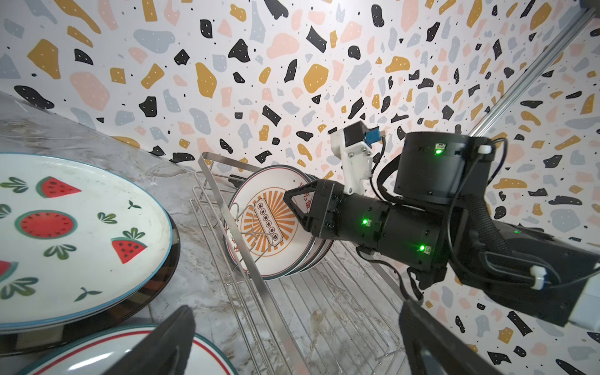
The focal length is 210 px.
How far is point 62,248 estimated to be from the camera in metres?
0.209

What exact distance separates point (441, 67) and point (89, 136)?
2.838 ft

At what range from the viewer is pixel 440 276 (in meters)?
0.204

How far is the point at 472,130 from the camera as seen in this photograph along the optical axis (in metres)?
0.774

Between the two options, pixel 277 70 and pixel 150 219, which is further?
pixel 277 70

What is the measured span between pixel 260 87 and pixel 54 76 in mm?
369

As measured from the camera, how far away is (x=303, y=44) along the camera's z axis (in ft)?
1.543

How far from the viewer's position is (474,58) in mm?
622

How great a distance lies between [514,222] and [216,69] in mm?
935

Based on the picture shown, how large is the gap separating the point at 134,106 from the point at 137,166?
0.129 meters

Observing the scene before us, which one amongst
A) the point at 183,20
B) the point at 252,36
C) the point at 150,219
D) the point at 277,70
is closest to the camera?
the point at 150,219

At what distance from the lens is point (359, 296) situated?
524 millimetres

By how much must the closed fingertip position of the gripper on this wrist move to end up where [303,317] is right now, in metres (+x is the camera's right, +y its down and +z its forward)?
(0.014, 0.145, 0.273)

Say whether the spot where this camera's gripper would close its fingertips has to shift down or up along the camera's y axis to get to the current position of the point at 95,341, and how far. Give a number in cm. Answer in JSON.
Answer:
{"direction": "down", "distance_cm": 6.0}

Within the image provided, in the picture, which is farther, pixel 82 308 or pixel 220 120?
pixel 220 120

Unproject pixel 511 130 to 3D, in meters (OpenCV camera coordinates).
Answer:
(0.731, -0.214, 0.715)

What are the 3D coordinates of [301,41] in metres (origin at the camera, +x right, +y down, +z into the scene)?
(0.011, -0.325, 0.466)

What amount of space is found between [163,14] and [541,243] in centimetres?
59.0

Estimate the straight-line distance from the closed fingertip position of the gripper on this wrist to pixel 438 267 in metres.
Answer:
0.171

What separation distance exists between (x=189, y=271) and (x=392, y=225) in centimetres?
27.9

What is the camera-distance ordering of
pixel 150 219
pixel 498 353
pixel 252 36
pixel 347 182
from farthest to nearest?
pixel 498 353
pixel 252 36
pixel 150 219
pixel 347 182

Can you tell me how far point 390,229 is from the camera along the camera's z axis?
214mm

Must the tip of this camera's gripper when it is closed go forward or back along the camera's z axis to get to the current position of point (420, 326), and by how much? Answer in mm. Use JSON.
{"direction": "back", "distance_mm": 17}

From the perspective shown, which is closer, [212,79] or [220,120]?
[212,79]

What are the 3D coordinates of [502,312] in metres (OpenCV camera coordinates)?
(0.595, 0.309, 0.603)

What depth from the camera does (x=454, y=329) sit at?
66.8 centimetres

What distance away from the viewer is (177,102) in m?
0.455
